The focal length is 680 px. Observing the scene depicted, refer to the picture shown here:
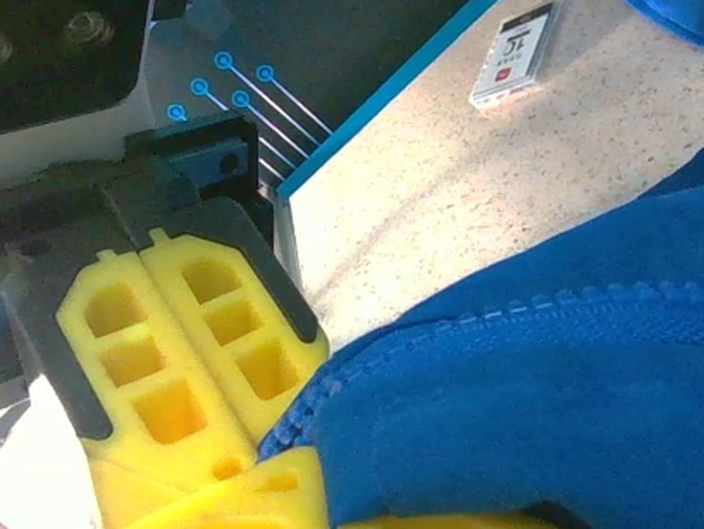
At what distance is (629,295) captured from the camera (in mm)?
83

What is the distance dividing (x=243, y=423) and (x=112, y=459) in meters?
0.023

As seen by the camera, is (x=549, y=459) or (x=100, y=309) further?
(x=100, y=309)

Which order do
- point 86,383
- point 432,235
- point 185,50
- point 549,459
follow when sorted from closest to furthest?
point 549,459, point 86,383, point 432,235, point 185,50

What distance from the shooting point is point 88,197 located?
142 mm

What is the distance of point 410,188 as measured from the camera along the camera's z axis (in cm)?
50.9

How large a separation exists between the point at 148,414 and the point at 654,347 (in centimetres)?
8.1

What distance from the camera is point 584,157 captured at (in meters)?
0.389

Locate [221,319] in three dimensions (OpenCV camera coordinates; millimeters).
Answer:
(-26, 11, 131)

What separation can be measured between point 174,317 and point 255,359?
0.056 feet

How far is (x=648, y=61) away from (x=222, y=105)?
0.424 meters

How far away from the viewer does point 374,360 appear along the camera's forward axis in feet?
0.275

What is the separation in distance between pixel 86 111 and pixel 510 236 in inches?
11.87

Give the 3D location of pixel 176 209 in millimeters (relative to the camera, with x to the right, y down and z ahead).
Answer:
(-38, -12, 142)

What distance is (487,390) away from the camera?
2.87 inches

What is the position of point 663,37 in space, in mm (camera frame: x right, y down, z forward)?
(186, -136, 400)

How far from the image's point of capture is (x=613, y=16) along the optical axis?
1.476 ft

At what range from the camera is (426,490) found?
0.067m

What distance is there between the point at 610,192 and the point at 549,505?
0.322 metres

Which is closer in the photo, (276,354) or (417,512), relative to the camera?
(417,512)

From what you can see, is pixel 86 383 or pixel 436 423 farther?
pixel 86 383

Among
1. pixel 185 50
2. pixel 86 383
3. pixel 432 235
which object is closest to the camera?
pixel 86 383

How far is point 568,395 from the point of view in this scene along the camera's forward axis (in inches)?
2.85
